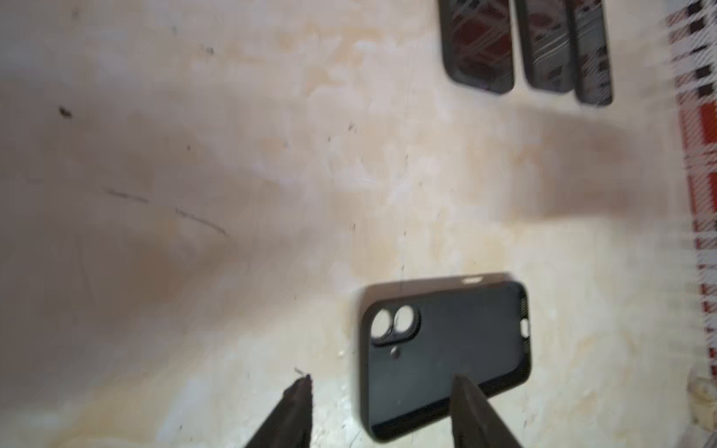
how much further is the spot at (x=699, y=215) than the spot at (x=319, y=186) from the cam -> 12.4 inches
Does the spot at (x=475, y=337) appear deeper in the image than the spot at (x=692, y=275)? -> No
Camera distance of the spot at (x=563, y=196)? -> 10.9 inches
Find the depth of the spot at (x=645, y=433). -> 12.6 inches
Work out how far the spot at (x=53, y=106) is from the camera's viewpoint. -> 4.8 inches
